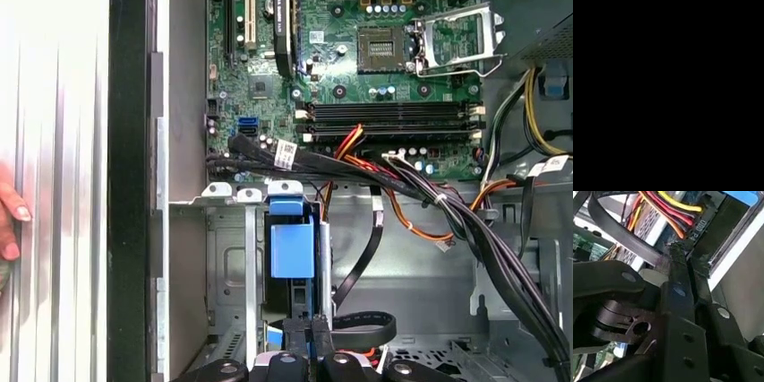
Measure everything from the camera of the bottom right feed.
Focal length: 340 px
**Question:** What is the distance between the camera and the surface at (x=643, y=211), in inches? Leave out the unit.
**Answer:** 9.3

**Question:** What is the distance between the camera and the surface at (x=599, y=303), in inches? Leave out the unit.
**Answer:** 4.1

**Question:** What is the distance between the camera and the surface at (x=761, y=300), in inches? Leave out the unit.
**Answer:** 9.5

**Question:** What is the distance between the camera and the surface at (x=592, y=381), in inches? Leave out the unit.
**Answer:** 2.9

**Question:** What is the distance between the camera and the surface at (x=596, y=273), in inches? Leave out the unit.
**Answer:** 4.1

